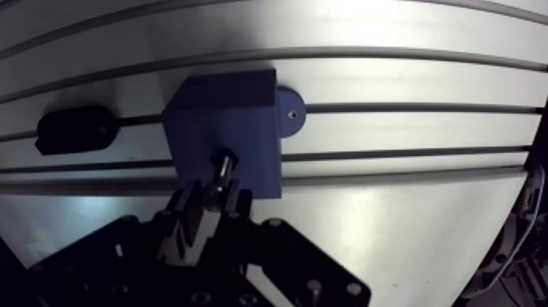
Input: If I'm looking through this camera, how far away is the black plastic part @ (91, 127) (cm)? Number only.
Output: 26.2
